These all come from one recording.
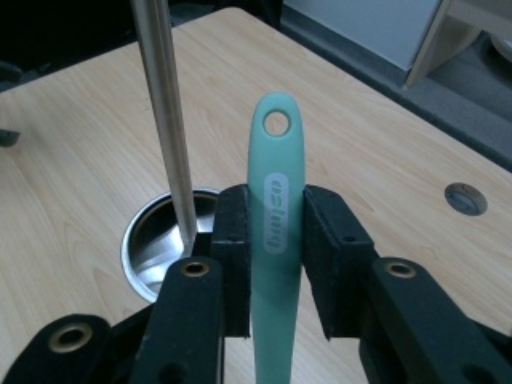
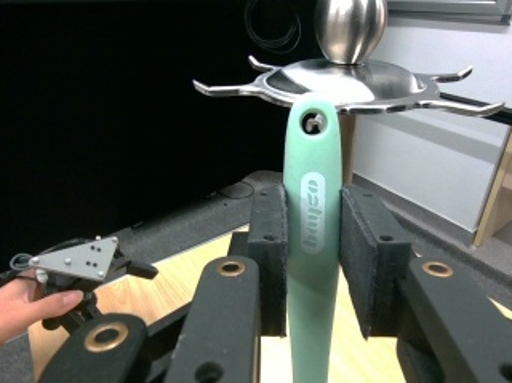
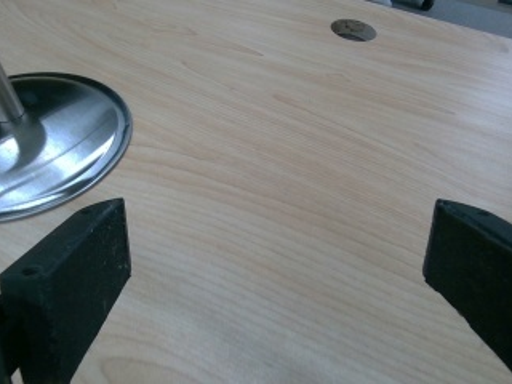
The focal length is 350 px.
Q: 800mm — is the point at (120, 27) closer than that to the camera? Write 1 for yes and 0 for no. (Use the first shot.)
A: 0
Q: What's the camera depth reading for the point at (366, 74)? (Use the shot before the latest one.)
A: About 144mm from the camera.
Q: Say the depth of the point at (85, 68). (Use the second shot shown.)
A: The depth is 1248mm.
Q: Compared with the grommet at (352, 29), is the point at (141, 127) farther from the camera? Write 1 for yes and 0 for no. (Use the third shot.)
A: 0
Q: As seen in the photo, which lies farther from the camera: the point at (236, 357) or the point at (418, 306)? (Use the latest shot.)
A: That's the point at (418, 306).
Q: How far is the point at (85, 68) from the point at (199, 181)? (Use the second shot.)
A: Just about 687mm.
